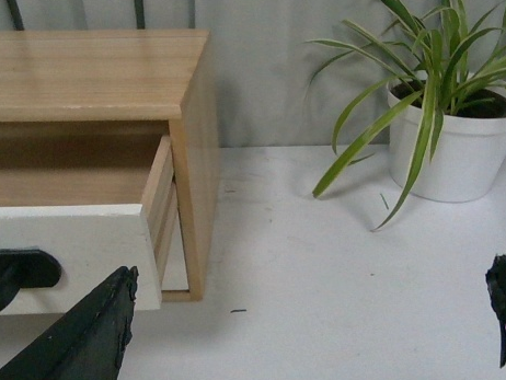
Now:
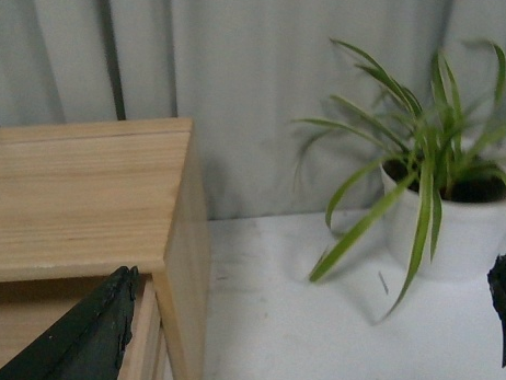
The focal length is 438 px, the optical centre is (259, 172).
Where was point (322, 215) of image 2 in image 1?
[329, 145]
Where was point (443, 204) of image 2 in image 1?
[444, 117]
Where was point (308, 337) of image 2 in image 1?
[309, 239]
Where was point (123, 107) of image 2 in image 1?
[143, 22]
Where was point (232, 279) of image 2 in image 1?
[239, 193]
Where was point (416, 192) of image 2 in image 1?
[419, 106]
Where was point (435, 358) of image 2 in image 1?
[429, 259]
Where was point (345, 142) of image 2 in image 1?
[354, 71]
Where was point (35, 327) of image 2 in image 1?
[58, 184]
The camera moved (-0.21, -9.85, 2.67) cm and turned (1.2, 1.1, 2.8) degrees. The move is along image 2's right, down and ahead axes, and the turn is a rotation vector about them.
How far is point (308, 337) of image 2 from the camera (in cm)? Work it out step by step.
Same point in image 1: (309, 239)
Lens distortion: small
Without the rotation = (309, 239) rotated by (-1.2, -1.1, -2.8) degrees = (304, 246)
Shift in y = 246 - 337 = -91 px
Pixels from centre = 246 - 172 = 74 px
Depth = (focal length × move down - pixels from centre × move ahead) / shift = (438 × (-9.85) - 74 × 2.67) / (-91) = (-4314.3 - 197.58) / (-91) = -4511.88 / (-91) = 49.6 cm
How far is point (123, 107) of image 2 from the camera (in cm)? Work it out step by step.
Same point in image 1: (143, 22)
Lens distortion: small
Without the rotation = (143, 22) rotated by (-1.2, -1.1, -2.8) degrees = (128, 37)
Shift in y = 37 - 107 = -70 px
Pixels from centre = 37 - 172 = -135 px
Depth = (focal length × move down - pixels from centre × move ahead) / shift = (438 × (-9.85) - (-135) × 2.67) / (-70) = (-4314.3 - (-360.45)) / (-70) = -3953.85 / (-70) = 56.5 cm
